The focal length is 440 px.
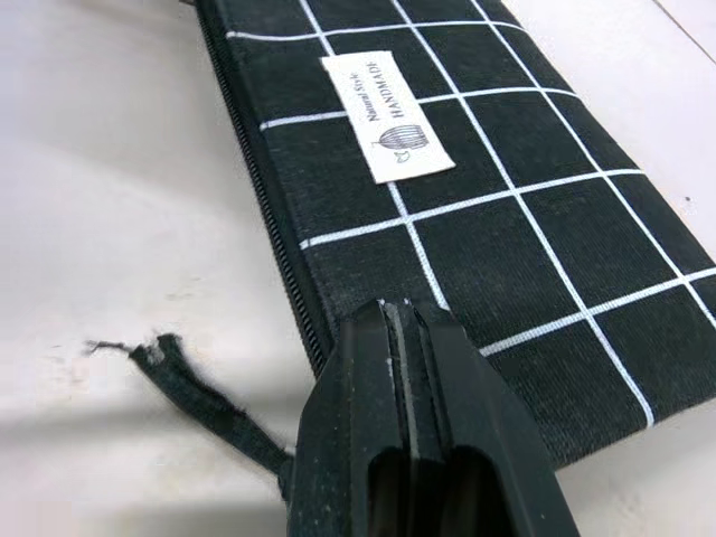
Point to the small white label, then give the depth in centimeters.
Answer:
(388, 118), 12.9 centimeters

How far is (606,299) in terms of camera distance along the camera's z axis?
11.3cm

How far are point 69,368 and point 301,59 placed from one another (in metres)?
0.105

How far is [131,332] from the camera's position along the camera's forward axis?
101 millimetres

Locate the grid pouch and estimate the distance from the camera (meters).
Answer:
(515,224), 0.119 meters

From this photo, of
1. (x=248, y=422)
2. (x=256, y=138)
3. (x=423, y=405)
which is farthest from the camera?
(x=256, y=138)

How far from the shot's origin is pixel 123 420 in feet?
0.301

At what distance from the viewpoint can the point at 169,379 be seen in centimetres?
9.8

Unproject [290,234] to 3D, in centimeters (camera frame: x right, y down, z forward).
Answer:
(-1.5, -0.8, 11.0)

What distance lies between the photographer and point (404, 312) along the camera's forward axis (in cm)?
9.2

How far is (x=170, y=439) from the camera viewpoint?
0.301ft

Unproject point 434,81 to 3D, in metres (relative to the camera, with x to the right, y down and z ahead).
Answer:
(0.026, -0.059, 0.140)

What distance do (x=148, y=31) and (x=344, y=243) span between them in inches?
4.42

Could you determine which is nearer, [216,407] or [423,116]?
[216,407]

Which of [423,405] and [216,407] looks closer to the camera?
[423,405]

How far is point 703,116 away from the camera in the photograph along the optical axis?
0.186 meters

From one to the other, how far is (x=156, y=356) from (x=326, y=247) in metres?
0.046

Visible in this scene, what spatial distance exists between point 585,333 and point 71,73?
0.552ft

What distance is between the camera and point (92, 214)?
0.115m
